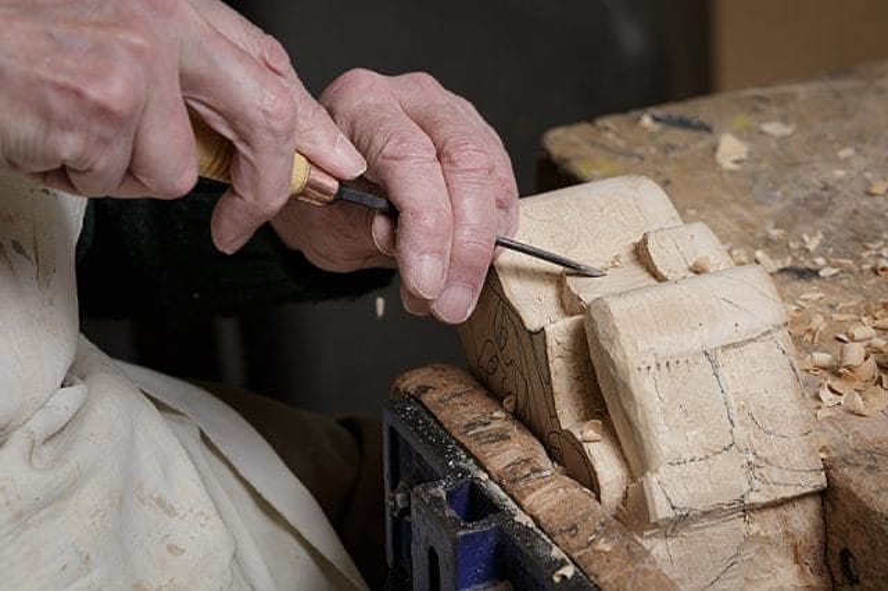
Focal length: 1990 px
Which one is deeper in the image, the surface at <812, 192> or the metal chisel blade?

surface at <812, 192>

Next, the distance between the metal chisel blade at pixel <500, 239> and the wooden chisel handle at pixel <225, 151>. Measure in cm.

11.0

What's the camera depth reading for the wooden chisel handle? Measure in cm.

71.3

